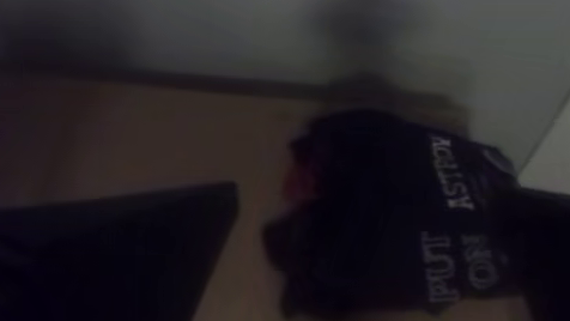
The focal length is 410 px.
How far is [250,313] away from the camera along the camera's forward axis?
475 mm

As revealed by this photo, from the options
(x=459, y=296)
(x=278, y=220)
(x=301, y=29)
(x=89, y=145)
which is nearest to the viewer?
(x=459, y=296)

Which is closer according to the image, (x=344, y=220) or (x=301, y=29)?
(x=344, y=220)

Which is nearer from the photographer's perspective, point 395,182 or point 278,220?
point 395,182

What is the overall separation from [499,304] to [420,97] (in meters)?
0.472

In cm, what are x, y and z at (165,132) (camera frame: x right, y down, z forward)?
(-19.0, -3.9, 63.4)

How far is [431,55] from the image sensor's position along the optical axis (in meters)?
0.711

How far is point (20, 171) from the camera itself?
1.916 ft

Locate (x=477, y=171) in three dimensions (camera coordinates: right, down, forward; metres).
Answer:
(0.246, 0.020, 0.494)

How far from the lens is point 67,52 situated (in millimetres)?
801

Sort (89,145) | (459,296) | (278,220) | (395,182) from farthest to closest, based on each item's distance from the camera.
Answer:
(89,145), (278,220), (395,182), (459,296)

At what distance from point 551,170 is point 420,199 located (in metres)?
0.753

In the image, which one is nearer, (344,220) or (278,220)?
(344,220)

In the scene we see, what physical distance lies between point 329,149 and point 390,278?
0.563 ft

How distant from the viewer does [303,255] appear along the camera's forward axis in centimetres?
46.1

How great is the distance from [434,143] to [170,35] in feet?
1.694

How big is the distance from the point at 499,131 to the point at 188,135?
0.687 metres

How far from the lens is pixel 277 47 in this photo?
2.412 feet

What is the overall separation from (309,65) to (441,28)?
0.837 feet

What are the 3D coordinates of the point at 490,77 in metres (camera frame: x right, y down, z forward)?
(0.407, -0.160, 0.735)

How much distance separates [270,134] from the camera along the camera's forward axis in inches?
24.94

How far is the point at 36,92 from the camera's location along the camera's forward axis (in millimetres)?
685

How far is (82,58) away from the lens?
811mm
